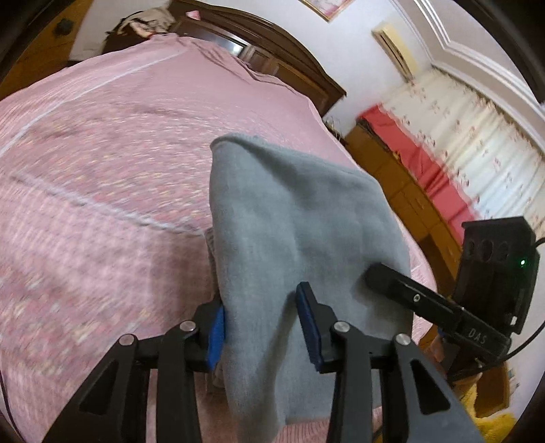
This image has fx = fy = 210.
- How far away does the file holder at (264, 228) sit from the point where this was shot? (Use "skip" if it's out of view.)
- skip
- Work out how far point (422, 141) is from the camera's viewpoint.
- Point (422, 141) sits about 1.72 metres away.
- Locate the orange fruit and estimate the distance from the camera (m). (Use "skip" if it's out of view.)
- skip
- Given 0.05 metres, is point (245, 203) nearer the camera than that? Answer yes or no.
- No
- I'd like the distance from the camera to the pink bedspread at (102, 177). (Use "skip" if it's out of view.)
- The pink bedspread at (102, 177) sits about 0.16 metres away.
